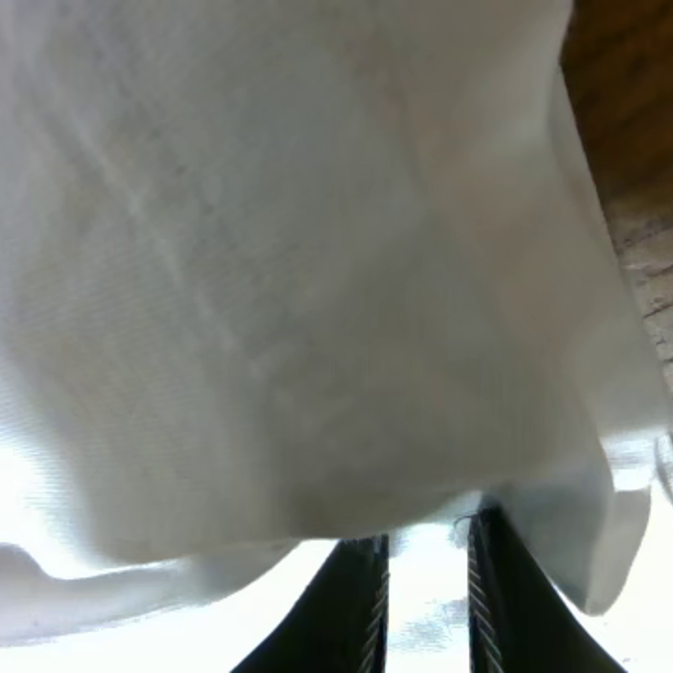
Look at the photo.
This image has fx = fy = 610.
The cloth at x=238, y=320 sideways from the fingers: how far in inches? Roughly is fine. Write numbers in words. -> one inch left
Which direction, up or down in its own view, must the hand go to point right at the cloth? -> up
